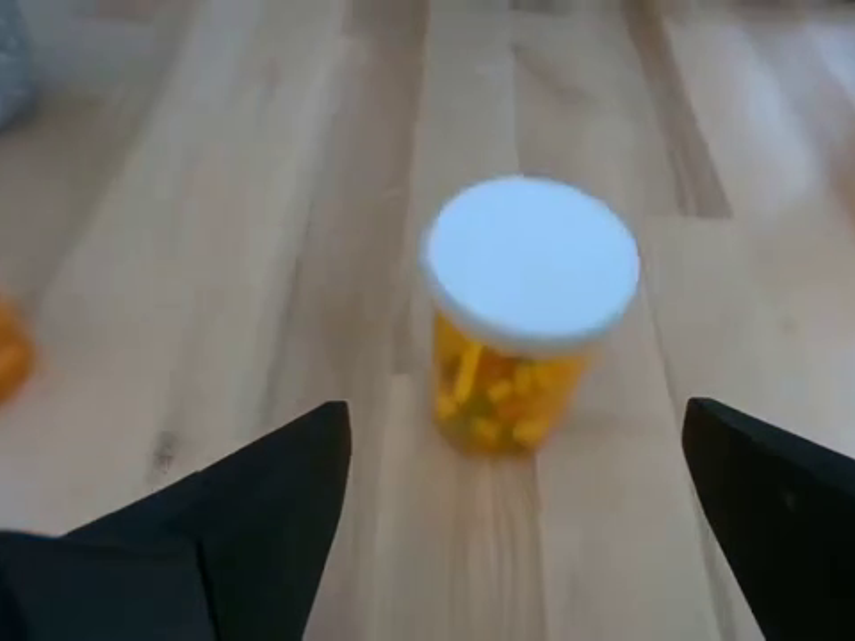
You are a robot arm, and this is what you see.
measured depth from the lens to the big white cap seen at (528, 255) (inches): 4.8
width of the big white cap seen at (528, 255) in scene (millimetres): 44
